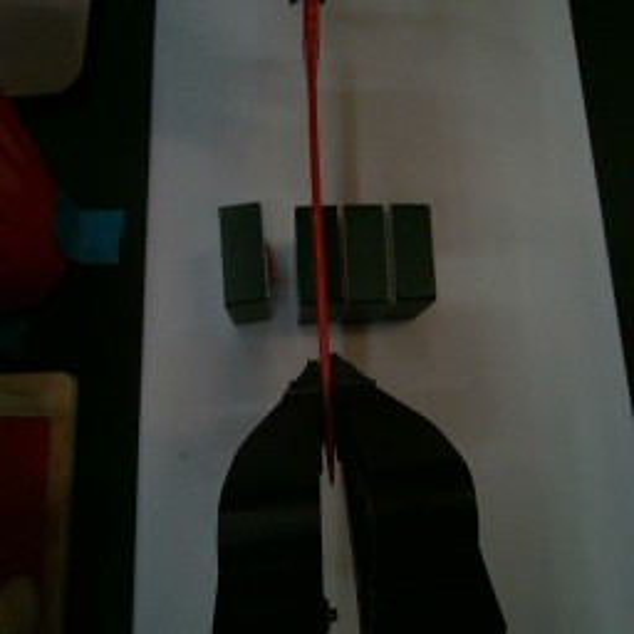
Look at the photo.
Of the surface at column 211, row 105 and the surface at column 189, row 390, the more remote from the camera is the surface at column 211, row 105.
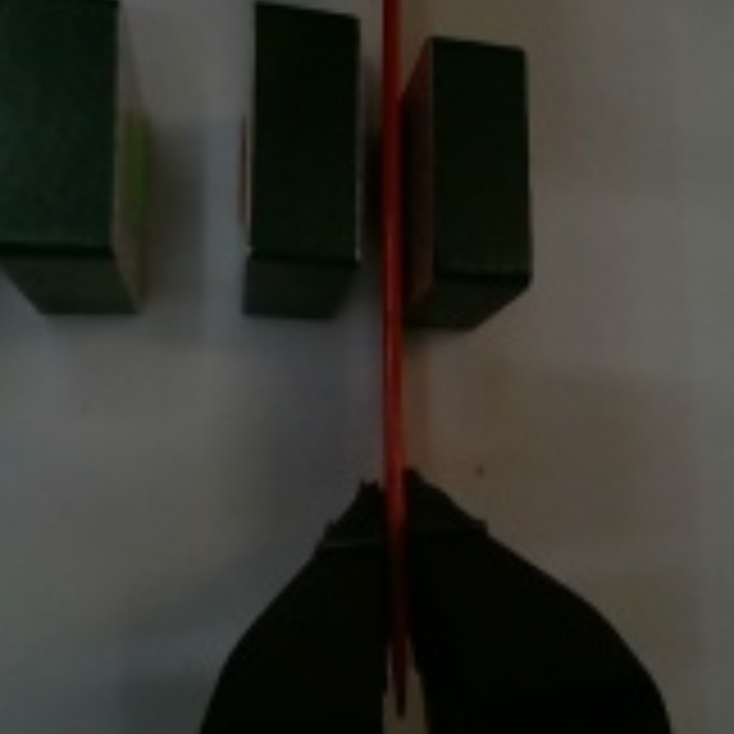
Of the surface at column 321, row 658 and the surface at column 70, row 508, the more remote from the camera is the surface at column 70, row 508.
